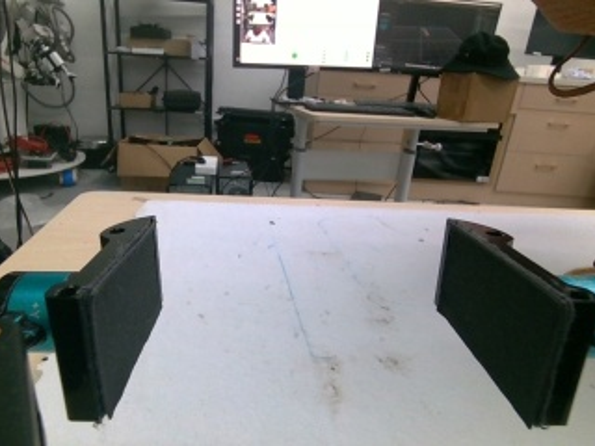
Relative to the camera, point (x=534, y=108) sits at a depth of 2.850 metres.
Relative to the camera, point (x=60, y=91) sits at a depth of 2.852 metres.
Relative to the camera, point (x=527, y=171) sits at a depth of 3.019 metres.
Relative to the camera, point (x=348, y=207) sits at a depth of 0.521 metres.
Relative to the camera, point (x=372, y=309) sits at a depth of 0.297 metres.
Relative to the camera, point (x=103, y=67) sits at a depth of 2.935 metres.
